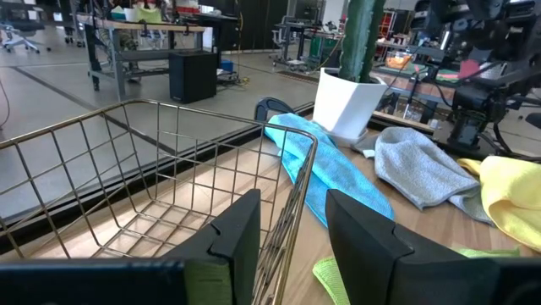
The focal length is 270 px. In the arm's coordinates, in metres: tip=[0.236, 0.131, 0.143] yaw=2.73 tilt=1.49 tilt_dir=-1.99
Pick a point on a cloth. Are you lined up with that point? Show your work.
Cloth: at (423, 173)
Where the gripper would land, going straight down: below the picture
Gap right in the picture ~ 0.259 m
Gap up in the picture ~ 0.313 m
Picture right, in the arm's axes = (cos(yaw), sin(yaw)) = (cos(2.73), sin(2.73)) = (-0.916, 0.400)
Picture up, in the arm's axes = (-sin(yaw), cos(yaw)) = (-0.400, -0.916)
Move = gap right * picture right + gap up * picture up = 0.259 * (-0.916, 0.400) + 0.313 * (-0.400, -0.916) = (-0.362, -0.183) m
New position = tip + move = (0.236, 0.131) + (-0.362, -0.183) = (-0.126, -0.052) m
Distance to move = sqrt((-0.362)**2 + (-0.183)**2) = 0.406 m
Lined up (within 0.02 m)? 0.406 >= 0.02, so no
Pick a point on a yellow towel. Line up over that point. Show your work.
Yellow towel: at (516, 213)
Where the gripper would land, going straight down: below the picture
Gap right in the picture ~ 0.339 m
Gap up in the picture ~ 0.213 m
Picture right, in the arm's axes = (cos(yaw), sin(yaw)) = (cos(2.73), sin(2.73)) = (-0.916, 0.400)
Picture up, in the arm's axes = (-sin(yaw), cos(yaw)) = (-0.400, -0.916)
Move = gap right * picture right + gap up * picture up = 0.339 * (-0.916, 0.400) + 0.213 * (-0.400, -0.916) = (-0.396, -0.060) m
New position = tip + move = (0.236, 0.131) + (-0.396, -0.060) = (-0.160, 0.071) m
Distance to move = sqrt((-0.396)**2 + (-0.060)**2) = 0.401 m
Lined up already (within 0.02 m)? 0.401 >= 0.02, so no
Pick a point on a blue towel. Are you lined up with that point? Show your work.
Blue towel: at (336, 174)
Where the gripper would land, going straight down: below the picture
Gap right in the picture ~ 0.106 m
Gap up in the picture ~ 0.286 m
Picture right, in the arm's axes = (cos(yaw), sin(yaw)) = (cos(2.73), sin(2.73)) = (-0.916, 0.400)
Picture up, in the arm's axes = (-sin(yaw), cos(yaw)) = (-0.400, -0.916)
Move = gap right * picture right + gap up * picture up = 0.106 * (-0.916, 0.400) + 0.286 * (-0.400, -0.916) = (-0.211, -0.220) m
New position = tip + move = (0.236, 0.131) + (-0.211, -0.220) = (0.025, -0.089) m
Distance to move = sqrt((-0.211)**2 + (-0.220)**2) = 0.305 m
Lined up (within 0.02 m)? 0.305 >= 0.02, so no
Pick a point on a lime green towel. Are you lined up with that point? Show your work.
Lime green towel: at (325, 270)
Where the gripper would land, going straight down: below the picture
Gap right in the picture ~ 0.060 m
Gap up in the picture ~ 0.107 m
Picture right, in the arm's axes = (cos(yaw), sin(yaw)) = (cos(2.73), sin(2.73)) = (-0.916, 0.400)
Picture up, in the arm's axes = (-sin(yaw), cos(yaw)) = (-0.400, -0.916)
Move = gap right * picture right + gap up * picture up = 0.060 * (-0.916, 0.400) + 0.107 * (-0.400, -0.916) = (-0.098, -0.074) m
New position = tip + move = (0.236, 0.131) + (-0.098, -0.074) = (0.138, 0.057) m
Distance to move = sqrt((-0.098)**2 + (-0.074)**2) = 0.123 m
Lined up (within 0.02 m)? 0.123 >= 0.02, so no
